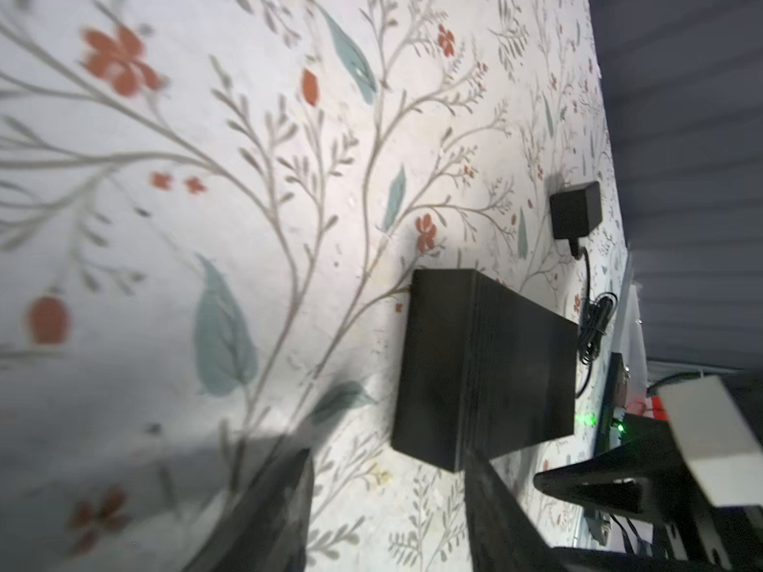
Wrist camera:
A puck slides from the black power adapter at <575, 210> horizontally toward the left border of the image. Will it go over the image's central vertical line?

yes

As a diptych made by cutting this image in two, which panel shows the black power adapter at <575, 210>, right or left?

right

